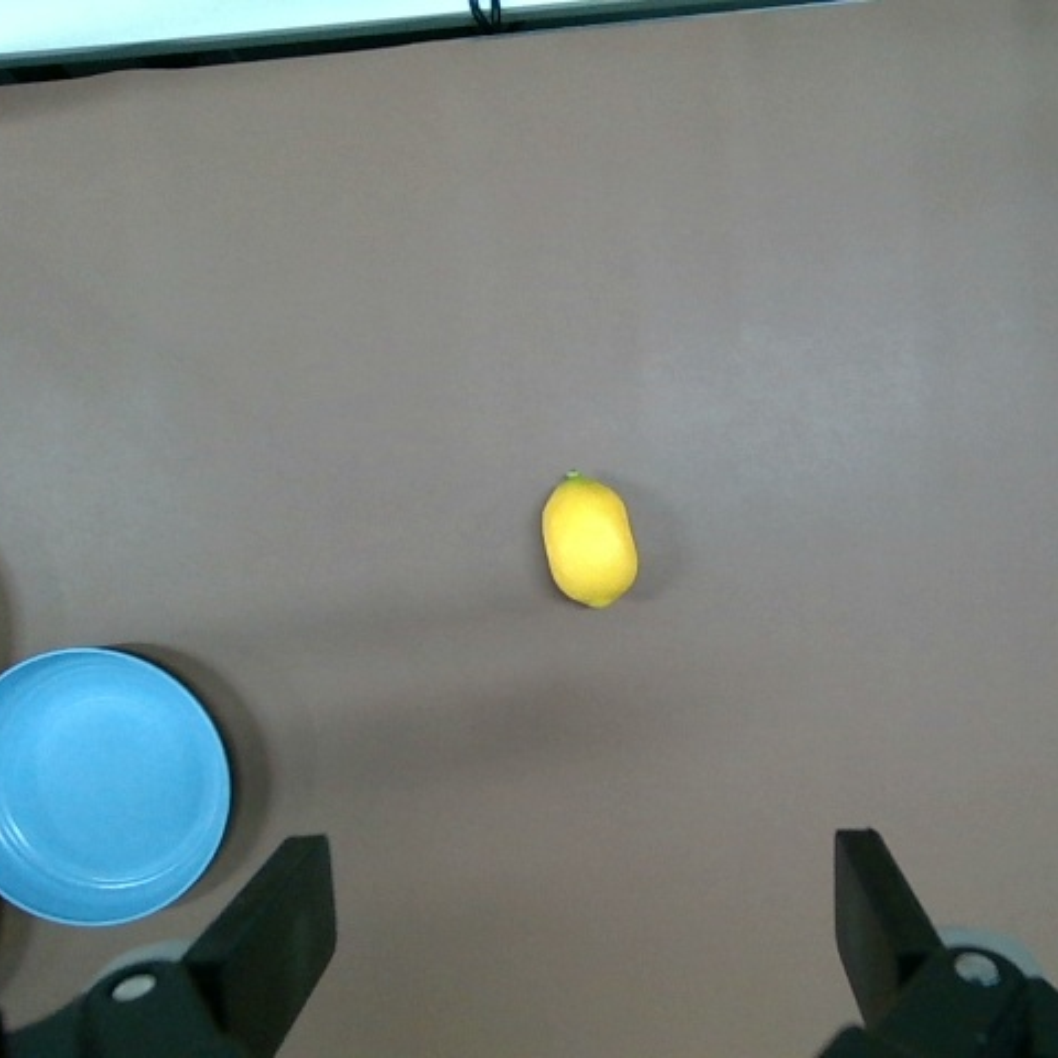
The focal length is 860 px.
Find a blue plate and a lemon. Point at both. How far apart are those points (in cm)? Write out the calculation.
Blue plate: at (87, 770), depth ≈ 60.5 cm
Lemon: at (589, 545), depth ≈ 53.9 cm
Gap across the image ≈ 39.9 cm
Depth gap = 60.5 - 53.9 = 6.6 cm
Distance = sqrt(gap across the image^2 + depth gap^2) = sqrt(39.9^2 + 6.6^2) = 40.4 cm
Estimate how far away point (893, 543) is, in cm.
60.2
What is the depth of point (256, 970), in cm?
11.8
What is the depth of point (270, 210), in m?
0.595
